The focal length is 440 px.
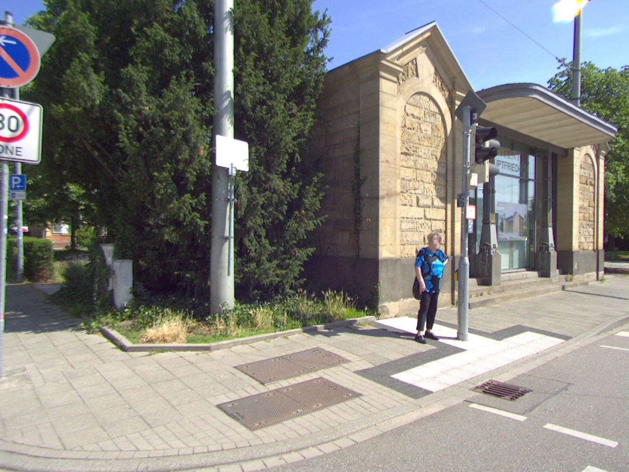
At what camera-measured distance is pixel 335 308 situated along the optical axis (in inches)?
292

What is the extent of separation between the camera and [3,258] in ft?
40.2

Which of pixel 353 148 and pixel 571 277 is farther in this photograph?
pixel 571 277

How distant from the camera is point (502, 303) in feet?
30.4

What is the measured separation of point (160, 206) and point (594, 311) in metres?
8.47

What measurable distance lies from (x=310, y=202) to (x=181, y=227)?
274cm

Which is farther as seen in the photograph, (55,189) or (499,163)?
(499,163)

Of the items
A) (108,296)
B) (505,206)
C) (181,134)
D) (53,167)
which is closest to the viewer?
(181,134)

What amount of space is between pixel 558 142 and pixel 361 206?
28.9 feet

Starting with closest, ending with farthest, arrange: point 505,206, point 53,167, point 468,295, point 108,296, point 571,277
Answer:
point 108,296, point 53,167, point 468,295, point 505,206, point 571,277

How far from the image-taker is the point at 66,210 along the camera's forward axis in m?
7.33

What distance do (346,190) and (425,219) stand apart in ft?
6.65

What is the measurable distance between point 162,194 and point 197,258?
3.30ft

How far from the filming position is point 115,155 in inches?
274

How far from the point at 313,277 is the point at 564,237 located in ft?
29.9

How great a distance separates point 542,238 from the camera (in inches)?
480

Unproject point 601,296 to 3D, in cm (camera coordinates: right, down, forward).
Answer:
(696, 142, 1052)

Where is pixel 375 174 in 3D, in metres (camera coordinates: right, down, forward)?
(1.05, -1.02, 7.56)

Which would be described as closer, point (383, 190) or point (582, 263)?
point (383, 190)

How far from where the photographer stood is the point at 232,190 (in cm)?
669

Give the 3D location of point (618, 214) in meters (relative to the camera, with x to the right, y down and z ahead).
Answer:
(13.55, -0.92, 19.38)

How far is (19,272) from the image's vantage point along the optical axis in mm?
11471

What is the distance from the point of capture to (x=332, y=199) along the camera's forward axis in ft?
25.2
